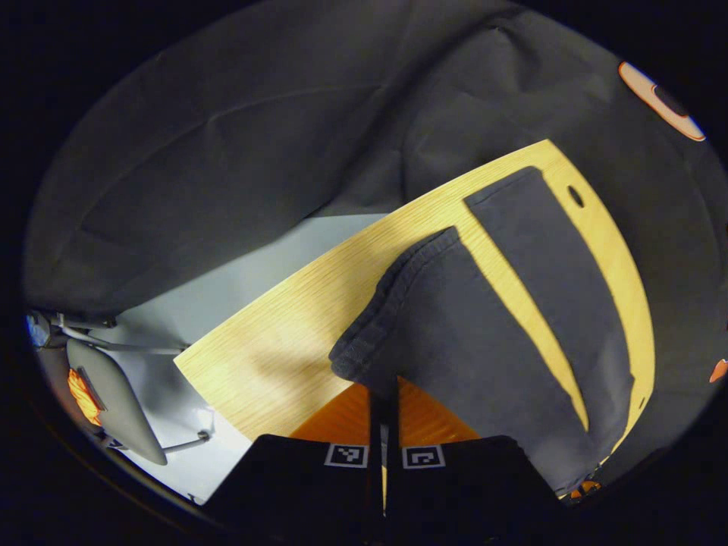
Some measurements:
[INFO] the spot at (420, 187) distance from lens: 816 millimeters
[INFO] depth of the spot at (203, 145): 350 millimeters
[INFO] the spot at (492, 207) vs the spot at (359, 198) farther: the spot at (359, 198)
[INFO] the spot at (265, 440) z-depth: 62 millimeters
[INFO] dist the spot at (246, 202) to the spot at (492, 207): 605 millimeters
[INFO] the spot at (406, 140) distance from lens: 659 millimeters
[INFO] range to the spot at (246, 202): 590 millimeters
